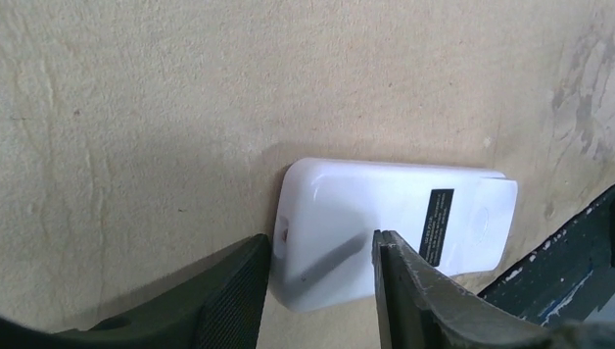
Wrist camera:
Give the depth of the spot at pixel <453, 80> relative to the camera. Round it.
Around 19 centimetres.

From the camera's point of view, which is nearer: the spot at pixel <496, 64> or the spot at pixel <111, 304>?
The spot at pixel <111, 304>.

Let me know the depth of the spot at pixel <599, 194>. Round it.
Around 34 centimetres.

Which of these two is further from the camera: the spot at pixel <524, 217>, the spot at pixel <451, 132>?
The spot at pixel <524, 217>.

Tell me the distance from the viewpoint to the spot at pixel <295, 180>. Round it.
Around 14 centimetres.

